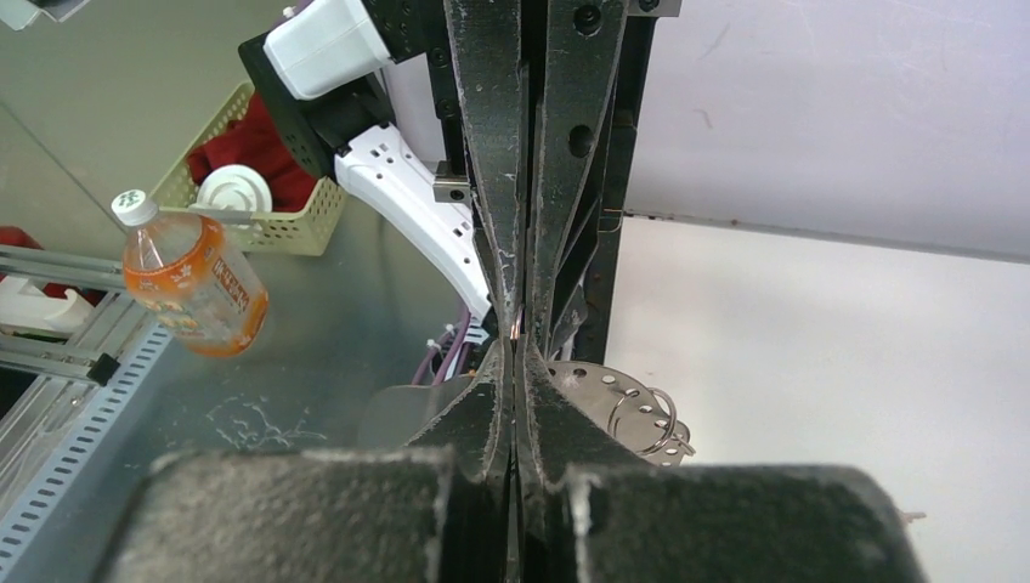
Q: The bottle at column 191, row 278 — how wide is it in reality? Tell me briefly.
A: Somewhere near 9.8 cm.
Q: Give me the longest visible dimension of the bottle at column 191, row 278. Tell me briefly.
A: I'd guess 19.1 cm.
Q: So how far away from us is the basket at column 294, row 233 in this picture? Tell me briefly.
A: Roughly 63.7 cm from the viewpoint.
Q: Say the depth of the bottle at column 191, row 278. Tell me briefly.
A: Approximately 48.8 cm.
